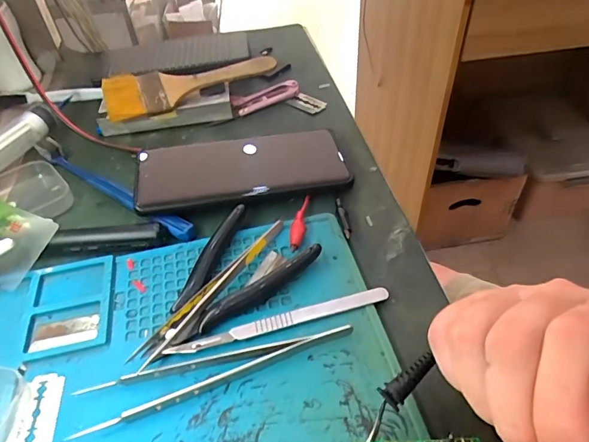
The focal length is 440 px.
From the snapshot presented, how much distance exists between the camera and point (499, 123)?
1.358m

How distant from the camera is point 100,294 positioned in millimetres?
281

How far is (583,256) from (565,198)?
21.2 cm

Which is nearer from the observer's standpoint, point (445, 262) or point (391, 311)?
point (391, 311)

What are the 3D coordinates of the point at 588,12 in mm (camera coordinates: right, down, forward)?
(485, -344, 720)

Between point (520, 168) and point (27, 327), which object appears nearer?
point (27, 327)

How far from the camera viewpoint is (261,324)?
0.257m

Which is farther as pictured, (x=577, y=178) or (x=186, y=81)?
(x=577, y=178)

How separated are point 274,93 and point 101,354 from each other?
0.289 m

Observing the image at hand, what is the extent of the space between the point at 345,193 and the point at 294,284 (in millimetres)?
95

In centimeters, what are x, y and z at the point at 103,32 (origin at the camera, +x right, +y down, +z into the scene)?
(-47.0, -46.3, 107.3)

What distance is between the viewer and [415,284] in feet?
0.917

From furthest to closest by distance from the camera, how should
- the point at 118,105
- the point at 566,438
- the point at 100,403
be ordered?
the point at 118,105 → the point at 100,403 → the point at 566,438

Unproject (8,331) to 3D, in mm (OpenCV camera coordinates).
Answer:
(-174, 67, 266)

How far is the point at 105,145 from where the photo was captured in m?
0.394

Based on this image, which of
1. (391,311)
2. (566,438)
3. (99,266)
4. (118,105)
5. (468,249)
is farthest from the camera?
(468,249)

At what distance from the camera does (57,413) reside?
23.3 cm

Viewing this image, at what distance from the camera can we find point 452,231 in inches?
48.60

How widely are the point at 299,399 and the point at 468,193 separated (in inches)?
40.29

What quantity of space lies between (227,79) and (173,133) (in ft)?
0.237

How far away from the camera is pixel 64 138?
0.394 m

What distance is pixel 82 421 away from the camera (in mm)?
228
